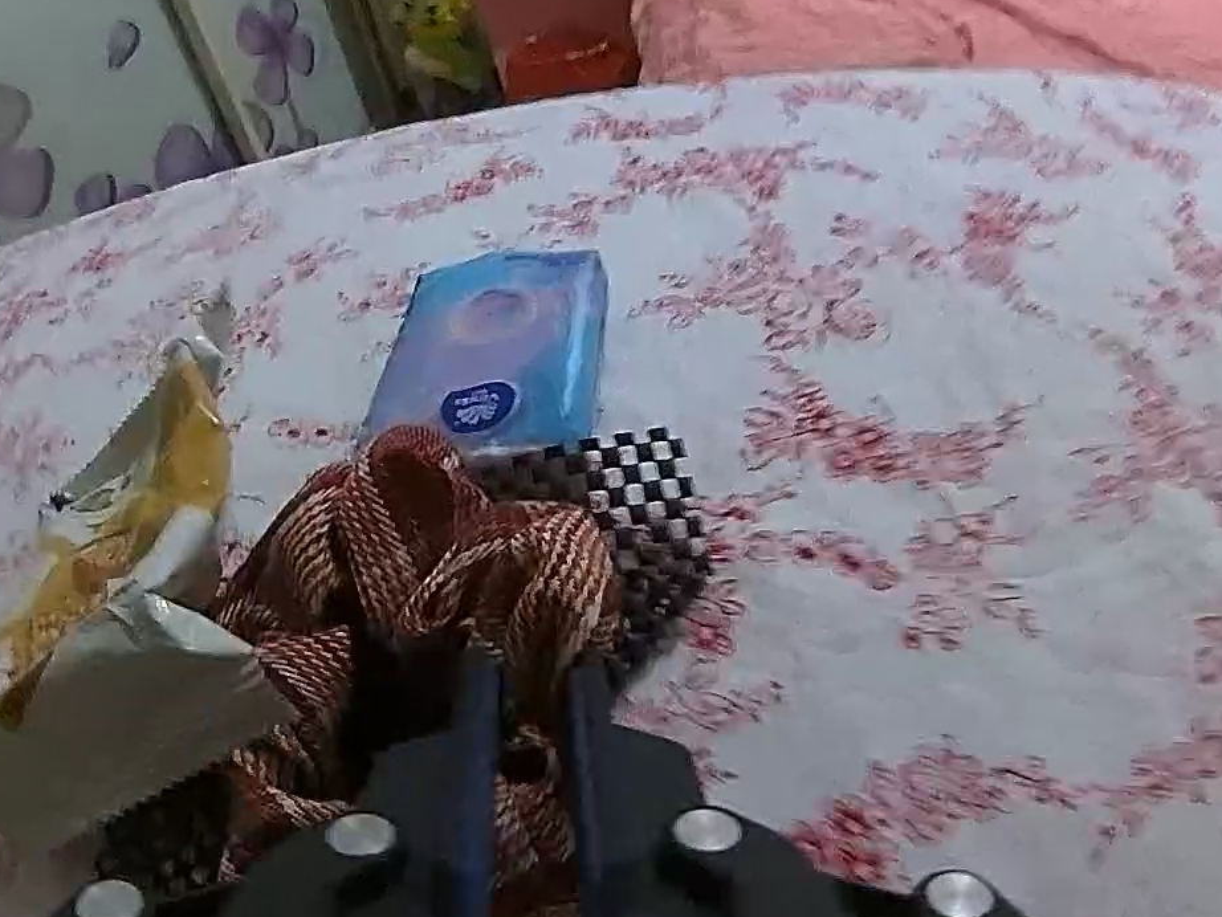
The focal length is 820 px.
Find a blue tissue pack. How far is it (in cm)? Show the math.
Pixel: (492, 357)
Edge pixels: (388, 351), (602, 351)
Size in the image = 602 - 388 = 214 px
True size ≈ 5.4 cm
Depth = focal length * true size / size in the image = 820 * 5.4 / 214 = 20.7 cm
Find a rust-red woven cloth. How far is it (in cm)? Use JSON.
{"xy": [452, 586], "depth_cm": 12.9}
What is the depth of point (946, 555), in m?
0.15
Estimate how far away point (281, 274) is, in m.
0.29
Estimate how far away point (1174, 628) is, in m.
0.12
